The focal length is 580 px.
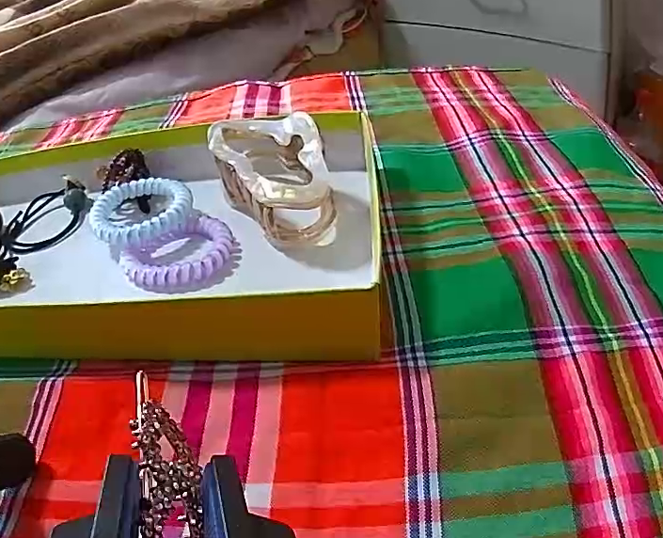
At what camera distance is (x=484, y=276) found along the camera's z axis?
9.31 inches

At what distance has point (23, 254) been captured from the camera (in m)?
0.277

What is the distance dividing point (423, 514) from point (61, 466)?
12.0 centimetres

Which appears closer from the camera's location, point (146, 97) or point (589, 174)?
point (589, 174)

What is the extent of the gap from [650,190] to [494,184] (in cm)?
9.3

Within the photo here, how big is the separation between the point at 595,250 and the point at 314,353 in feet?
0.464

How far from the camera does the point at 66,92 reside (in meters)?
0.590

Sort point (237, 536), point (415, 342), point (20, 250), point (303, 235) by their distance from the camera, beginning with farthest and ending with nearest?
1. point (20, 250)
2. point (303, 235)
3. point (415, 342)
4. point (237, 536)

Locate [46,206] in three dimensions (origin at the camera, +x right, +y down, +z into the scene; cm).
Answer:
(-17.1, -4.1, 32.1)

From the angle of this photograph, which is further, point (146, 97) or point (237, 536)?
point (146, 97)

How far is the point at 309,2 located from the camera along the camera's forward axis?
0.822 meters

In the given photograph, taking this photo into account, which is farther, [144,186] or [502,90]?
[502,90]

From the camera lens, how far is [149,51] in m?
0.642

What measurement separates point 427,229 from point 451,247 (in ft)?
0.062

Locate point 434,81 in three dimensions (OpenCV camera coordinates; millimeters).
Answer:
(82, -139, 416)

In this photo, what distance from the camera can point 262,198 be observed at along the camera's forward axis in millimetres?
240

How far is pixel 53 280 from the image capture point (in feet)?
0.837

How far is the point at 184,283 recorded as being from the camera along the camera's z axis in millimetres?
241

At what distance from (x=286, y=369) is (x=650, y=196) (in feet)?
0.720

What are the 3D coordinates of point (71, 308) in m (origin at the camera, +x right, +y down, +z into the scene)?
(-0.093, 0.013, 0.192)

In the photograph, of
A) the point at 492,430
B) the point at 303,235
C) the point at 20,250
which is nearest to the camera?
the point at 492,430

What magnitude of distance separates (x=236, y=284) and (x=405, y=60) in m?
0.806

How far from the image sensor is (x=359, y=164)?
0.314m
